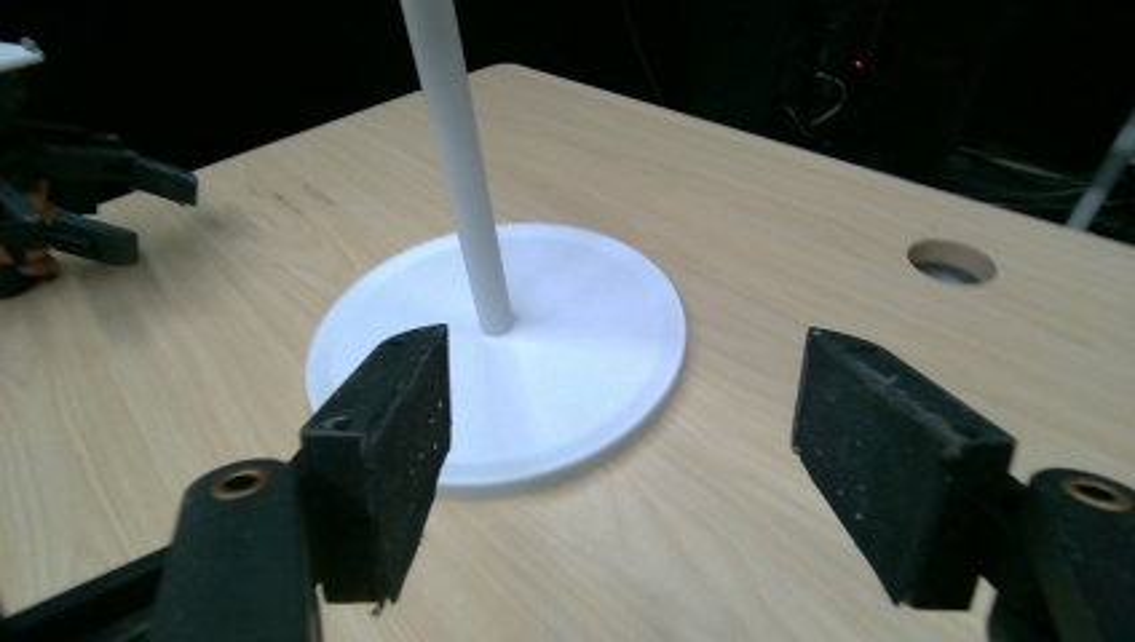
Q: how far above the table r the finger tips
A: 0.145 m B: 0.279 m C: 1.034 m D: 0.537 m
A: A
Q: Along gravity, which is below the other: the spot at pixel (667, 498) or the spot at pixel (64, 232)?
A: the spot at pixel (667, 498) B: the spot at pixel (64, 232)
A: A
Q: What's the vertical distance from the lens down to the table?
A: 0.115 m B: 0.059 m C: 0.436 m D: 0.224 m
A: D
